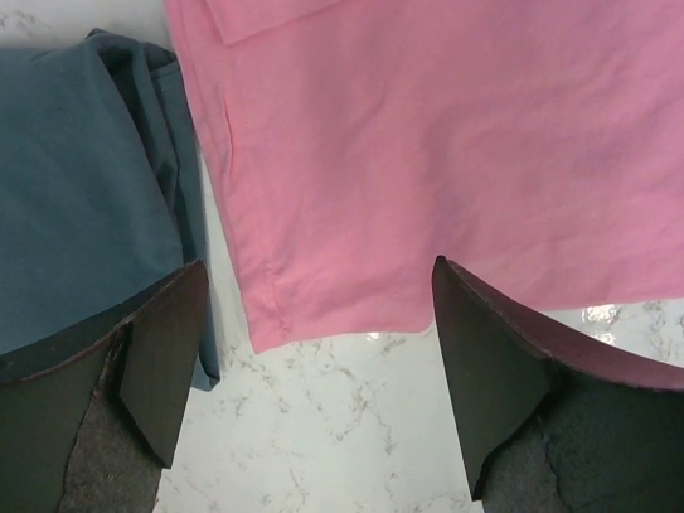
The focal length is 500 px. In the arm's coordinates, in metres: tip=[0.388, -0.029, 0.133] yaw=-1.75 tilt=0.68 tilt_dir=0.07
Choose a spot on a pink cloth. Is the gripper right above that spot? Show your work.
Pink cloth: pixel (479, 87)
Where the gripper would land: (362, 197)
Offset right in the image ≈ 0.057 m
Offset up in the image ≈ 0.057 m
Image right, in the arm's axes = (cos(yaw), sin(yaw)) = (cos(-1.75), sin(-1.75)) = (-0.178, -0.984)
Image up, in the arm's axes = (-sin(yaw), cos(yaw)) = (0.984, -0.178)
Move = offset right × image right + offset up × image up = 0.057 × (-0.178, -0.984) + 0.057 × (0.984, -0.178) = (0.046, -0.066) m
Goal = tip + move = (0.388, -0.029) + (0.046, -0.066) = (0.434, -0.095) m
Length of the move = √(0.046² + (-0.066)²) = 0.080 m
Lined up (within 0.02 m)? 0.080 ≥ 0.02, so no
